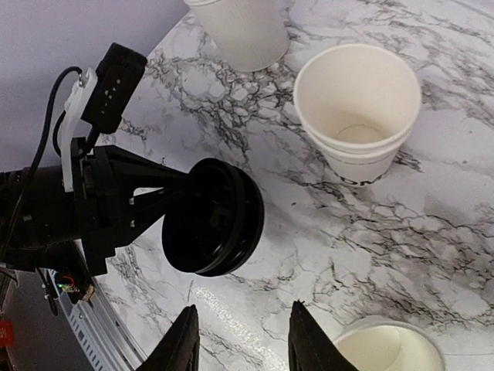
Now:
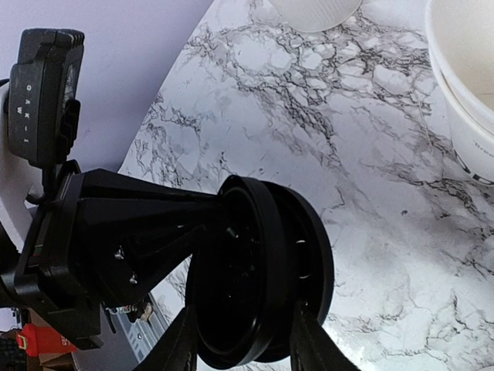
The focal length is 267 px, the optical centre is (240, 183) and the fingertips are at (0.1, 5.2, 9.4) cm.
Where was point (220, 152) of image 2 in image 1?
[161, 157]
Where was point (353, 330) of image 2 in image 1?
[257, 289]
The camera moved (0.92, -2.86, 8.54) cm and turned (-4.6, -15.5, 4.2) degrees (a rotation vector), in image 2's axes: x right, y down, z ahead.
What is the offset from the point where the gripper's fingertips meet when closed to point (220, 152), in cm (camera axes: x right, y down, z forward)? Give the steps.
Same point in image 1: (161, 157)
Lens distortion: too large to triangulate
Estimated depth ~ 31.5 cm
Right of the camera = (x - centre x) * depth / focal length = (220 - 240) * 31.5 / 267 = -2.4 cm
Down from the camera = (y - centre y) * depth / focal length = (152 - 183) * 31.5 / 267 = -3.7 cm
Offset = (right, down, depth) - fingertips = (-2.4, -3.7, 31.5) - (0.1, 5.2, 9.4) = (-2.5, -8.9, 22.1) cm
Would the fingertips close on that exact spot? no
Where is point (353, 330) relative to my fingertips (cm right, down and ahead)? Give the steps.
Same point in image 1: (257, 289)
Lens distortion: too large to triangulate
Estimated depth ~ 17.4 cm
Right of the camera ~ 8.8 cm
Down from the camera ~ 11.5 cm
Offset = (right, down, depth) - fingertips = (8.8, 11.5, 17.4) - (0.1, 5.2, 9.4) = (8.7, 6.3, 8.0) cm
Would the fingertips close on that exact spot? no
